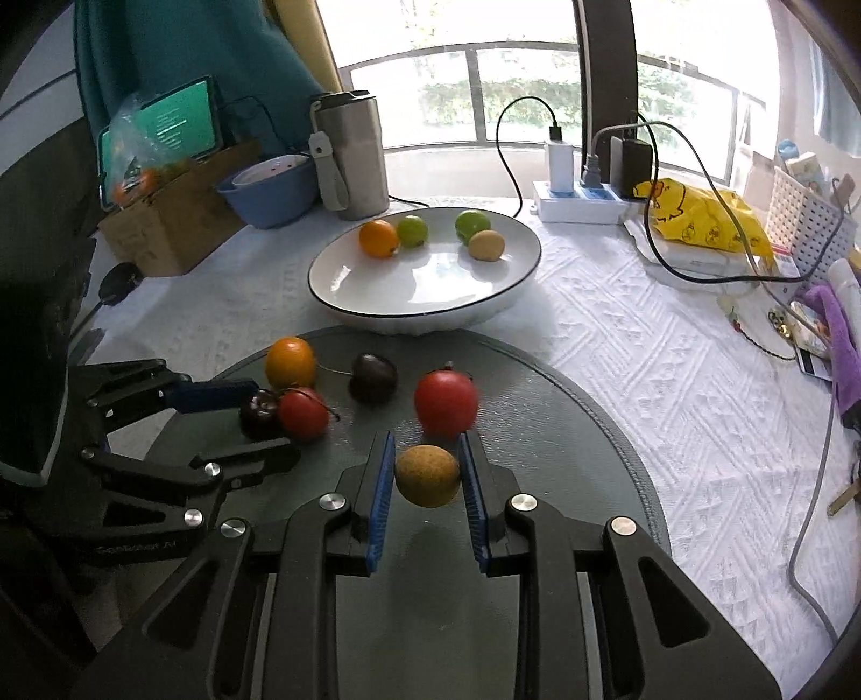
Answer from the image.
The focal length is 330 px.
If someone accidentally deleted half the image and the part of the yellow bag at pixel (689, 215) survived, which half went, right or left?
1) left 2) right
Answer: 1
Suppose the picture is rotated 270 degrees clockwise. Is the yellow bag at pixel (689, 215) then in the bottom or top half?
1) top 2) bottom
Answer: 1
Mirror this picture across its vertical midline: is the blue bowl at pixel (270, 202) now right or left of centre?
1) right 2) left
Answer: 1
